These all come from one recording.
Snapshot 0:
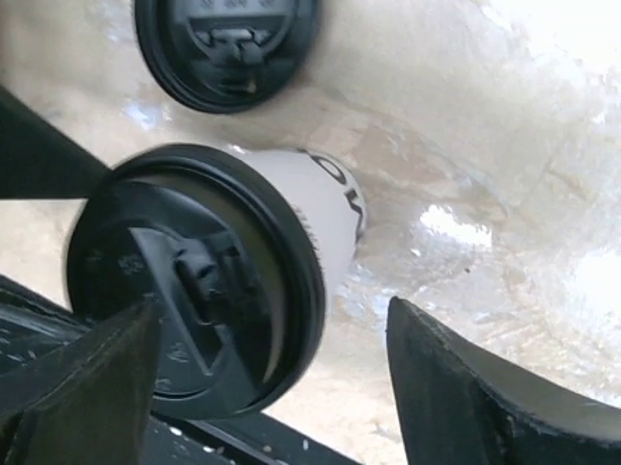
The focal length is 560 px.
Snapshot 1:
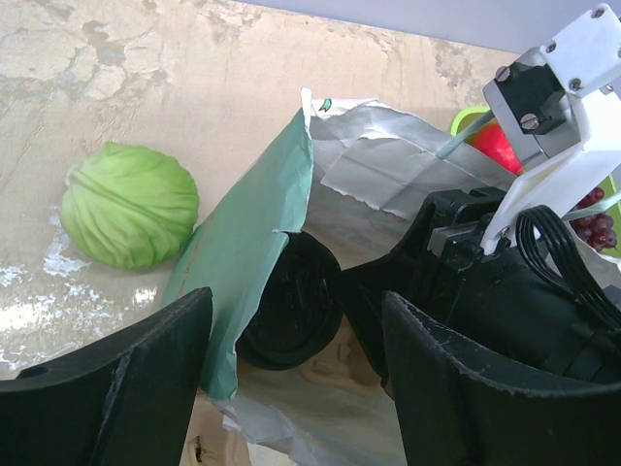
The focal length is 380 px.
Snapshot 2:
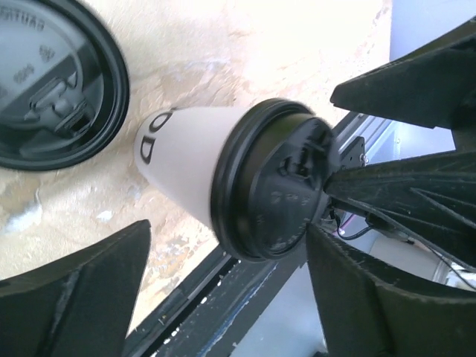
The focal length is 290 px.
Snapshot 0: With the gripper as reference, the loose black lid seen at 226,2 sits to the left.
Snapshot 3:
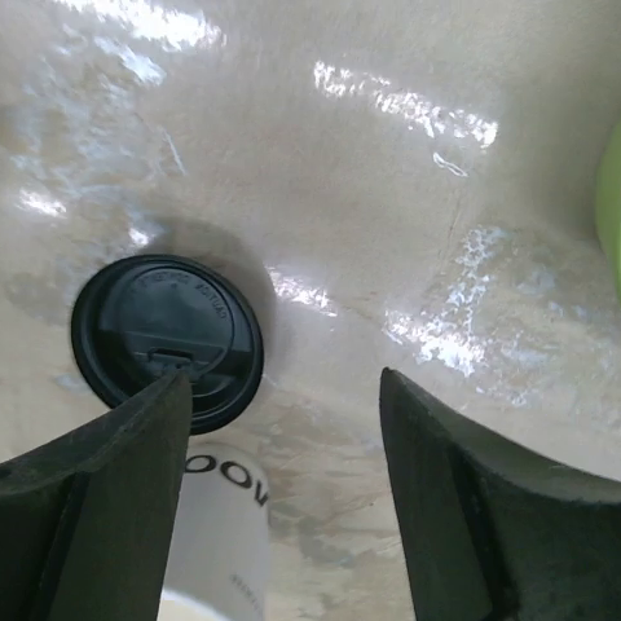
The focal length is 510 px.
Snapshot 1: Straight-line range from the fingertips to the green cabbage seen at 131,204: 17.8 centimeters.
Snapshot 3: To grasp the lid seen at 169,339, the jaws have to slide left.
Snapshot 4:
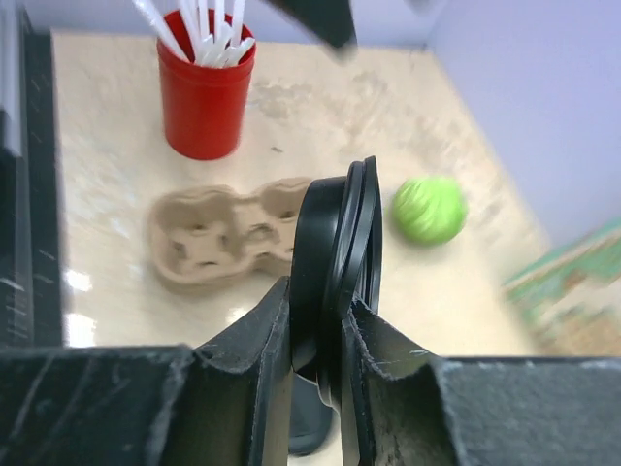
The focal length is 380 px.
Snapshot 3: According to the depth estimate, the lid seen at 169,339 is 25.9 centimeters from the camera.
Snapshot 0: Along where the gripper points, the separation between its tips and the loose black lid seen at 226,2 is 16.4 centimeters.
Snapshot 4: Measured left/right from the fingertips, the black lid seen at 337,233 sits 0.7 centimeters to the right.
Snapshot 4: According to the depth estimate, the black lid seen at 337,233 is 11.2 centimeters from the camera.
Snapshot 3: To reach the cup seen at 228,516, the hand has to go left.
